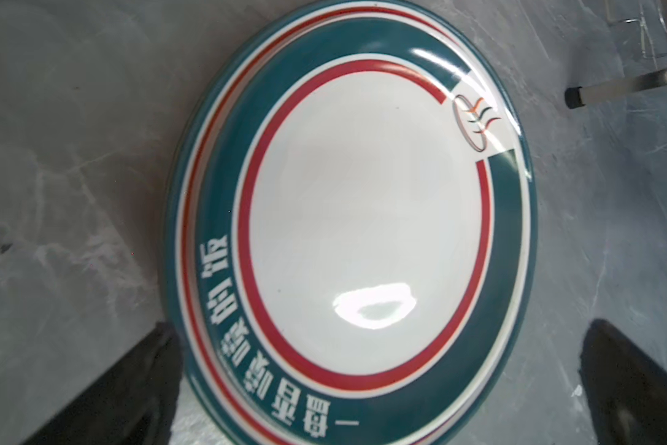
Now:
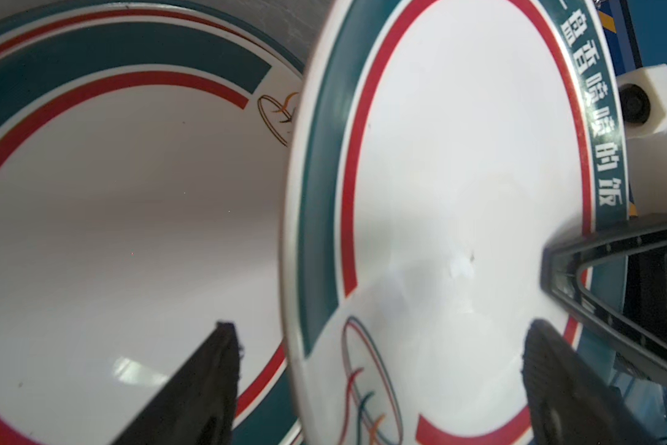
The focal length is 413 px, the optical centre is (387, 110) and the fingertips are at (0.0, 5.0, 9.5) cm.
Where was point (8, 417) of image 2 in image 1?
[271, 312]
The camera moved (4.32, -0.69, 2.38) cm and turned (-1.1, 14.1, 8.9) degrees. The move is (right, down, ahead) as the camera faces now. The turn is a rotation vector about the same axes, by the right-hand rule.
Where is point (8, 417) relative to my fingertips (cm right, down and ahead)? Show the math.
Match in image 1: (271, 312)
Lens distortion: small
With the camera's turn undone = (271, 312) rotated by (1.1, -14.1, -8.9) degrees = (190, 346)
Shift in x = 190 - 8 = 182 px
Pixels from centre = 190 - 387 = -197 px
Depth = (focal length * move right - pixels from centre * move ahead) / shift = (413 * 4.32 - (-197) * 2.38) / 182 = (1784.16 - (-468.86)) / 182 = 2253.02 / 182 = 12.4 cm
Right of the camera ≈ -11.4 cm
Down from the camera ≈ 8.7 cm
Offset = (right, down, depth) - fingertips = (-11.4, 8.7, 12.4) - (0.0, 5.0, 9.5) = (-11.4, 3.7, 2.9) cm
If I closed now, would that point be between the fingertips? no
